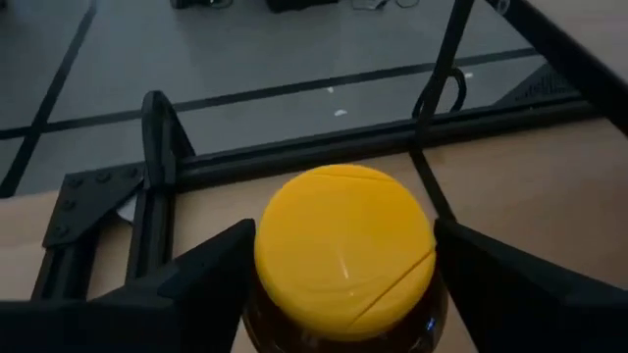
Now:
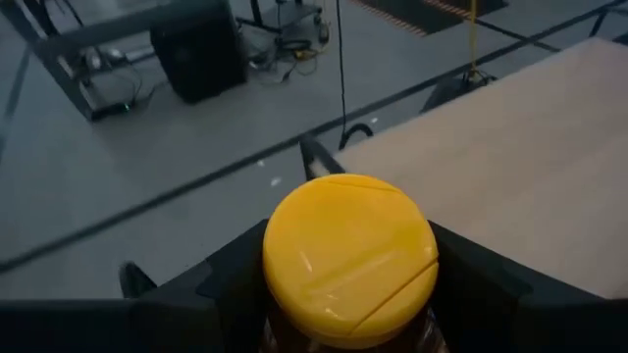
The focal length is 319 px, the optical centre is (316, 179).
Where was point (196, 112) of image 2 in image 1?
[278, 22]
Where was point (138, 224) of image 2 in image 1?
[197, 118]
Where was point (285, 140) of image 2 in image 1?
[363, 72]
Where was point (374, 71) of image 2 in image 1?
[486, 20]
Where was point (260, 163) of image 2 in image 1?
[330, 89]
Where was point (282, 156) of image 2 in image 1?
[353, 88]
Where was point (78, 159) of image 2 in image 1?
[156, 42]
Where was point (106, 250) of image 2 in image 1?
hidden
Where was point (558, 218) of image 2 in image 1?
out of view
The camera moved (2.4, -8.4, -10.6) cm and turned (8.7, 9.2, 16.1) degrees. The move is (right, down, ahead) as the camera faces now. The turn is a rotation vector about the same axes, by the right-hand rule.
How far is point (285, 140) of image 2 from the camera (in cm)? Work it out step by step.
Same point in image 1: (363, 72)
Lens distortion: small
With the camera's turn undone = (363, 72) rotated by (-8.7, -9.2, -16.1) degrees = (288, 122)
Disparity in y = 122 − 140 = -18 px
Pixels from centre = 122 − 179 = -57 px
Depth = (focal length × move down − pixels from centre × move ahead) ÷ disparity = (319 × (-8.4) − (-57) × (-10.6)) ÷ (-18) = (-2679.6 − 604.2) ÷ (-18) = -3283.8 ÷ (-18) = 182.4 cm
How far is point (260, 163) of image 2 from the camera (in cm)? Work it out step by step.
Same point in image 1: (330, 89)
Lens distortion: small
With the camera's turn undone = (330, 89) rotated by (-8.7, -9.2, -16.1) degrees = (261, 145)
Disparity in y = 145 − 163 = -18 px
Pixels from centre = 145 − 179 = -34 px
Depth = (focal length × move down − pixels from centre × move ahead) ÷ disparity = (319 × (-8.4) − (-34) × (-10.6)) ÷ (-18) = (-2679.6 − 360.4) ÷ (-18) = -3040 ÷ (-18) = 168.9 cm
